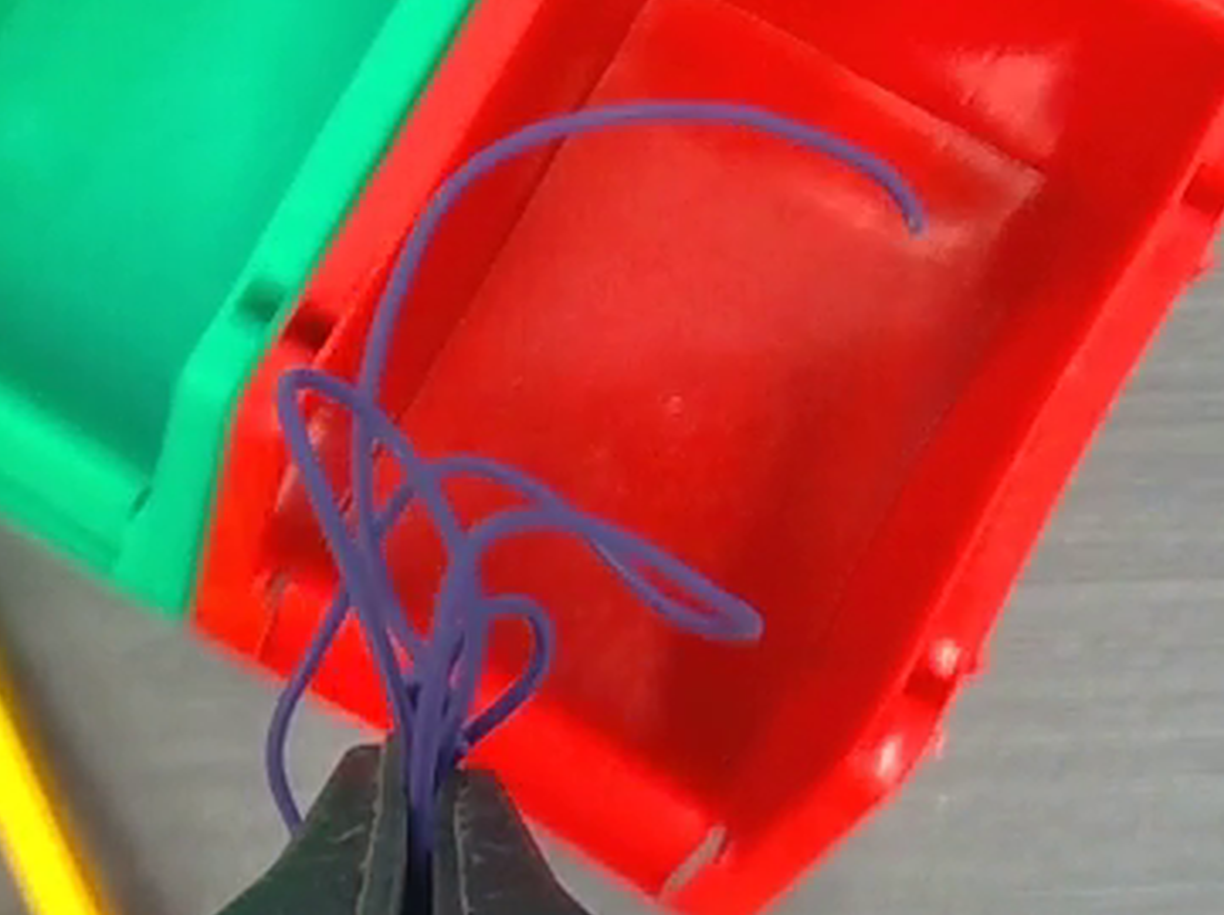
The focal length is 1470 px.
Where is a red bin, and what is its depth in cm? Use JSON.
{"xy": [795, 384], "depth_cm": 30.7}
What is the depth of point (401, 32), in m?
0.238
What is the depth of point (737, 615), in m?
0.304
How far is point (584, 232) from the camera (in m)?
0.311
